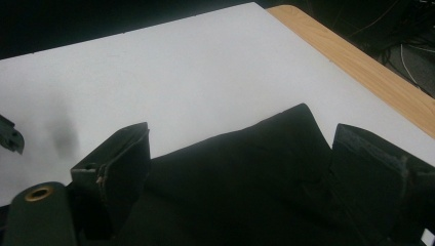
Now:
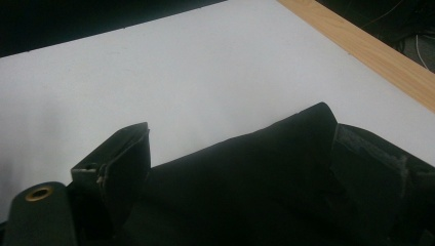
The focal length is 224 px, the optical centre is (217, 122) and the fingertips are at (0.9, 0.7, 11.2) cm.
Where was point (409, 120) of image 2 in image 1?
[380, 120]
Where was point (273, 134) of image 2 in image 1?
[259, 131]
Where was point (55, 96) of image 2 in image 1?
[59, 95]
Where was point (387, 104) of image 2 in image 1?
[361, 106]
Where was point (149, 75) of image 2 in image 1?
[147, 76]
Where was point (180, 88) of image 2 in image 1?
[176, 89]
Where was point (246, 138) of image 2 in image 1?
[236, 135]
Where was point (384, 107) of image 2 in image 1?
[358, 108]
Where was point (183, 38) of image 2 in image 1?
[179, 43]
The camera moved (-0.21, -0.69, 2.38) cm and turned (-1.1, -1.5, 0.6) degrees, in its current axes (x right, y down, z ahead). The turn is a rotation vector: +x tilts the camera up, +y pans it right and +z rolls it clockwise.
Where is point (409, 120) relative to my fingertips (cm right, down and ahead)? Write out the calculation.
In image 1: (380, 120)
Lens distortion: small
With the camera's turn undone = (380, 120) rotated by (1.1, 1.5, -0.6) degrees = (389, 114)
Shift in x = 389 - 409 = -20 px
Pixels from centre = 389 - 217 = 172 px
Depth = (focal length * move right - pixels from centre * move ahead) / shift = (224 * (-0.21) - 172 * 2.38) / (-20) = (-47.04 - 409.36) / (-20) = -456.4 / (-20) = 22.8 cm
Right of the camera: about 19.9 cm
Down from the camera: about -0.2 cm
From the fingertips = (right, down, depth) - fingertips = (19.9, -0.2, 22.8) - (0.9, 0.7, 11.2) = (19.0, -0.9, 11.6) cm
Between the fingers? no
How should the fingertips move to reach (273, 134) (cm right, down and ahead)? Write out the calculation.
In image 1: (259, 131)
Lens distortion: small
With the camera's turn undone = (259, 131) rotated by (1.1, 1.5, -0.6) degrees = (265, 126)
Shift in x = 265 - 273 = -8 px, too small to triangulate
Estimated depth: about 20.9 cm
Right of the camera = (x - centre x) * depth / focal length = (273 - 217) * 20.9 / 224 = 5.2 cm
Down from the camera = (y - centre y) * depth / focal length = (134 - 122) * 20.9 / 224 = 1.1 cm
From the fingertips = (right, down, depth) - fingertips = (5.2, 1.1, 20.9) - (0.9, 0.7, 11.2) = (4.3, 0.4, 9.7) cm
Between the fingers? no
